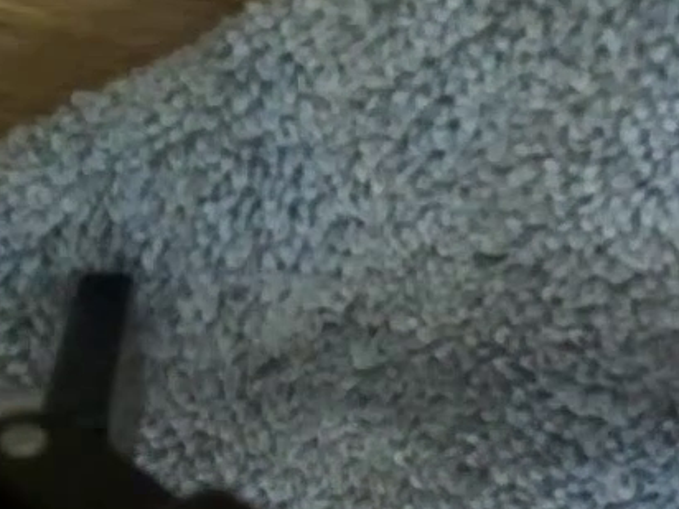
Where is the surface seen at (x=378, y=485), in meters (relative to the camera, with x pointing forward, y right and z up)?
(0.167, 0.005, -0.031)

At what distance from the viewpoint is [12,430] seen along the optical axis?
0.113 m

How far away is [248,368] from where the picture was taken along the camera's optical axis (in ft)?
0.528

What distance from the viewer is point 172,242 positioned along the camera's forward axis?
156 millimetres

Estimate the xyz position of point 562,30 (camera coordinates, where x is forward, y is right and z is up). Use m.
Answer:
(0.152, 0.028, 0.028)

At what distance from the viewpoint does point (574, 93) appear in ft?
0.502

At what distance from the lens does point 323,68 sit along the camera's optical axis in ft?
0.501

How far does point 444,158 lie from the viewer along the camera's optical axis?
154mm

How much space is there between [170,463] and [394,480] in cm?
3.0

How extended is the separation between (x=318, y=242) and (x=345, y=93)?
0.064 ft

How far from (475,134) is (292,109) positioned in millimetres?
23

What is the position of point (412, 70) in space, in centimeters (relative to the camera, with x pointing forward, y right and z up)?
(15.3, 0.9, 2.3)

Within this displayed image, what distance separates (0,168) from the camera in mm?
155

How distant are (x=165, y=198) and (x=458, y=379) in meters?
0.046

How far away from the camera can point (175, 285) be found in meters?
0.157

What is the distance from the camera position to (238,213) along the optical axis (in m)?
0.155
